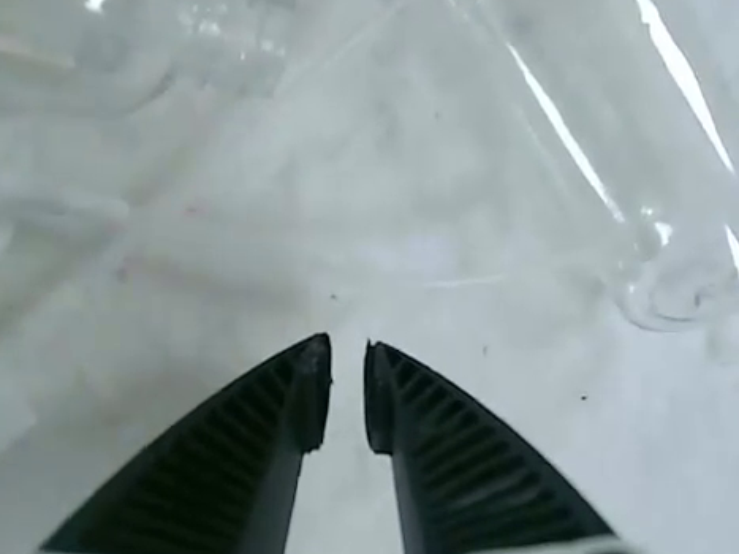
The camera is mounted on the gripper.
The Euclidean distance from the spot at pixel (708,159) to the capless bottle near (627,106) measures 2.8 centimeters.
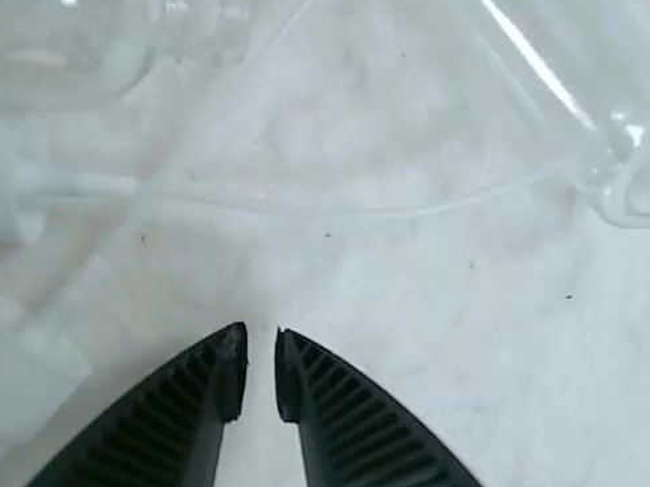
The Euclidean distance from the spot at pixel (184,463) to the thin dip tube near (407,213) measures 8.3 centimeters.
